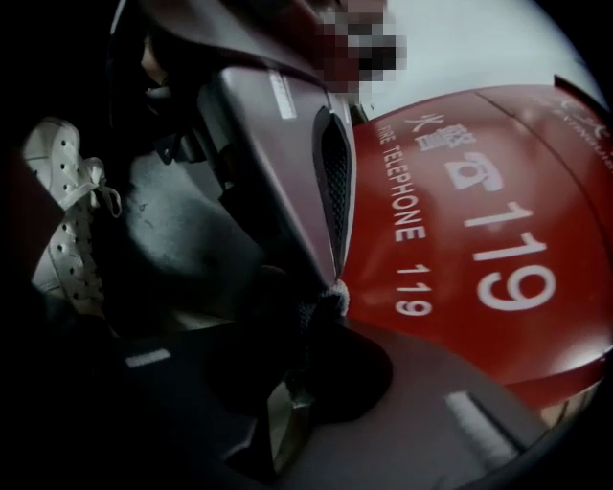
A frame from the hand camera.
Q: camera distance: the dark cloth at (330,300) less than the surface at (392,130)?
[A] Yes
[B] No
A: A
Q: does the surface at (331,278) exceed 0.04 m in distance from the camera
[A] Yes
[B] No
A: A
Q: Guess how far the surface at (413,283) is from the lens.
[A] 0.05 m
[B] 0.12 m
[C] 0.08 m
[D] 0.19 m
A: C
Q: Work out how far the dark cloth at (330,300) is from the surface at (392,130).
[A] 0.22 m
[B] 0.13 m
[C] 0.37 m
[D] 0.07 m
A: A
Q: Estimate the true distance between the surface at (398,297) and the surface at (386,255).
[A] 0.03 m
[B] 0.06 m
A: A
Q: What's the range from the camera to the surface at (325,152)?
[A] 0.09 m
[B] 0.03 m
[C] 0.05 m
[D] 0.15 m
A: A
